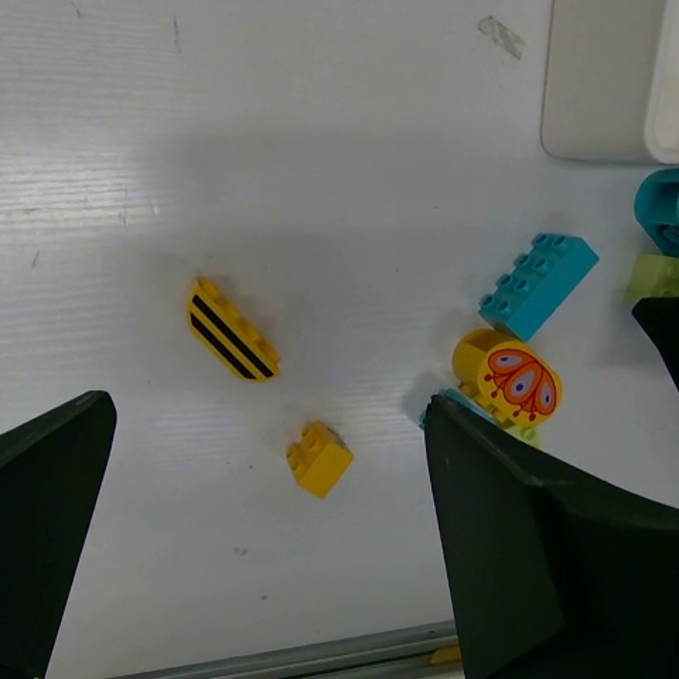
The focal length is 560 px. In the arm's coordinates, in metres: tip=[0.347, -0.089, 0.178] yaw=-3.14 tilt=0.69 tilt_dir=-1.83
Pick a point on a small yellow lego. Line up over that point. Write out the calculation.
Small yellow lego: at (318, 459)
Spot straight below the gripper: (215, 319)
Error right in the image ≈ 0.057 m
Error up in the image ≈ -0.082 m
Image right, in the arm's axes = (cos(yaw), sin(yaw)) = (cos(-3.14), sin(-3.14)) = (-1.000, -0.002)
Image up, in the arm's axes = (-sin(yaw), cos(yaw)) = (0.002, -1.000)
Move = error right × image right + error up × image up = 0.057 × (-1.000, -0.002) + (-0.082) × (0.002, -1.000) = (-0.057, 0.082) m
Goal = tip + move = (0.347, -0.089) + (-0.057, 0.082) = (0.290, -0.007) m
Distance to move = √((-0.057)² + 0.082²) = 0.100 m
Lined up already (within 0.02 m)? 0.100 ≥ 0.02, so no
